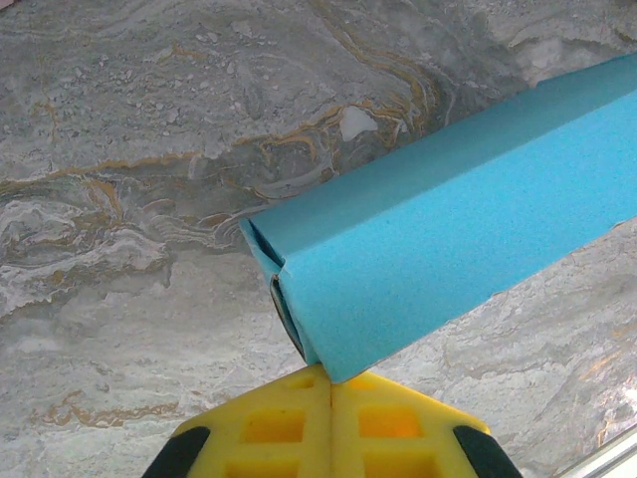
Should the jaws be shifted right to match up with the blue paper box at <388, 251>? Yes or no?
Yes
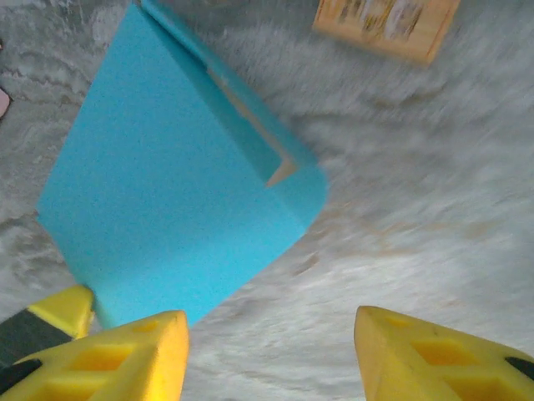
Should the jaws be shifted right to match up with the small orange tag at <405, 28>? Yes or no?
Yes
